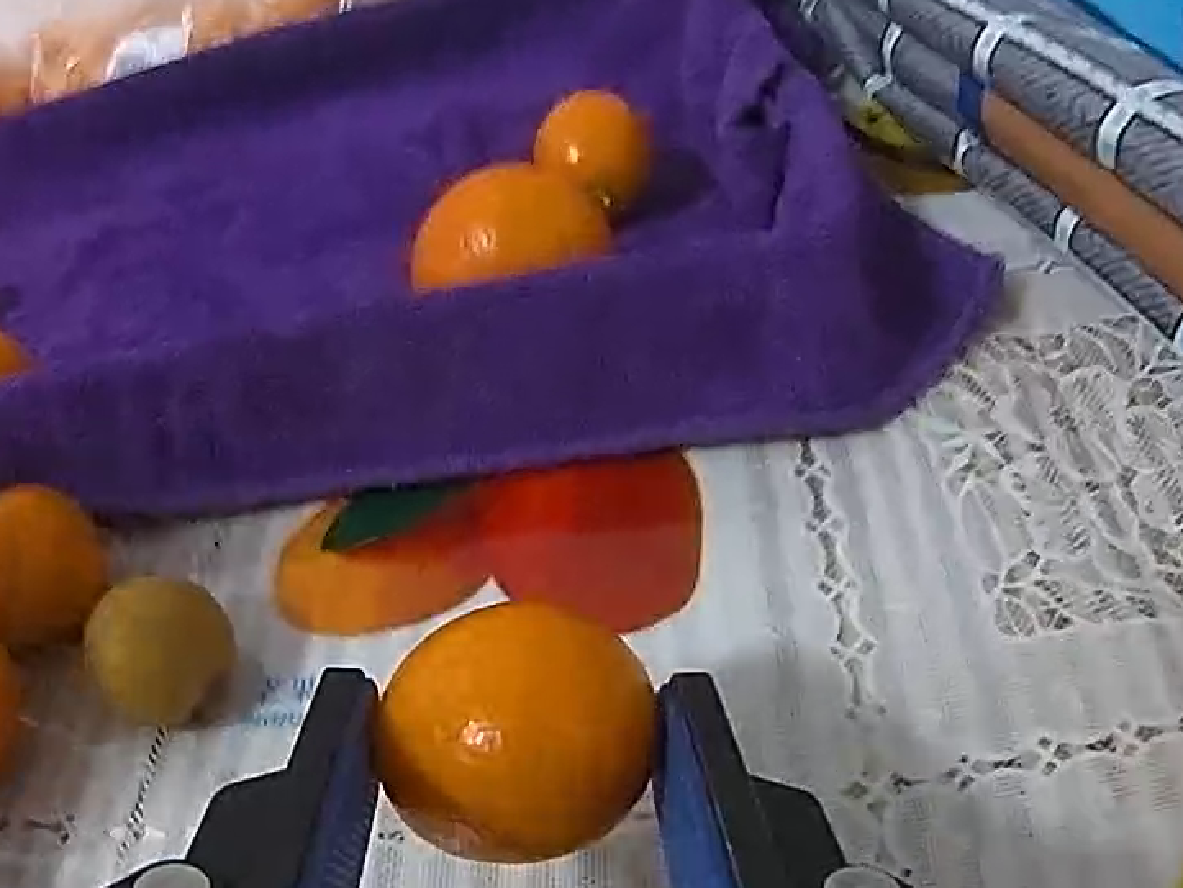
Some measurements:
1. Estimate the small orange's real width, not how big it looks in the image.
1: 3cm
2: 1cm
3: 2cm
1
